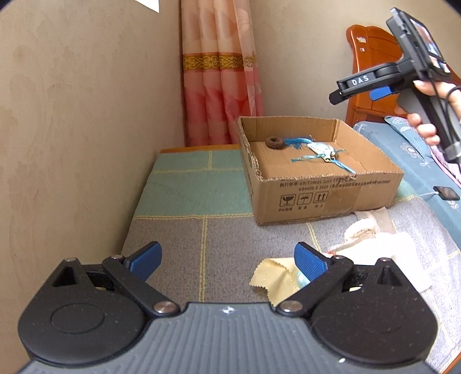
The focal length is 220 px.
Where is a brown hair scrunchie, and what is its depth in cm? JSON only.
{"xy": [272, 142], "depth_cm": 43.2}
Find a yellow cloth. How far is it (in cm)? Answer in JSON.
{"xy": [276, 274], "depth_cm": 21.0}
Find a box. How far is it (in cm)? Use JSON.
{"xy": [288, 191], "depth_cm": 25.3}
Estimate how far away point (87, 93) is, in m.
0.193
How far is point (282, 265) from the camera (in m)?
0.218
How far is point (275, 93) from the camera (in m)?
1.125
